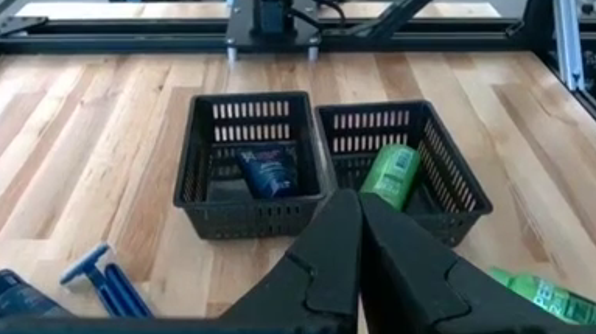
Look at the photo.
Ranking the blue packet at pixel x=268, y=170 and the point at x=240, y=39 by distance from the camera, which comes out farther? The point at x=240, y=39.
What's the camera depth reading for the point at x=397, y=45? ~673 millimetres.
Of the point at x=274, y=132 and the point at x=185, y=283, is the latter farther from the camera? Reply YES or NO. NO.
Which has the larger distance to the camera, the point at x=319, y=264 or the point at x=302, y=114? The point at x=302, y=114.
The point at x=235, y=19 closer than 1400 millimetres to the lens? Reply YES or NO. YES.
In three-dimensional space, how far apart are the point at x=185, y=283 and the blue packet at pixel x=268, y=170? ~120 millimetres.
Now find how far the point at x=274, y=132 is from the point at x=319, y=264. ~434 millimetres.
